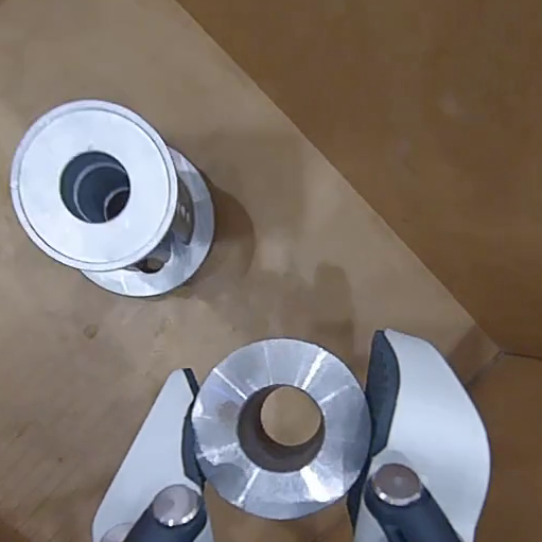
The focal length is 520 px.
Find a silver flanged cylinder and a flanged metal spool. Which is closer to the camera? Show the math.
Silver flanged cylinder: at (65, 165), depth ≈ 14.4 cm
Flanged metal spool: at (267, 477), depth ≈ 10.4 cm
Compare the depths: 10.4 < 14.4
Closer: flanged metal spool
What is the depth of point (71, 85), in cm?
20.0
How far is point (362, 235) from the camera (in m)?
0.21
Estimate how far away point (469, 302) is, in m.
0.21
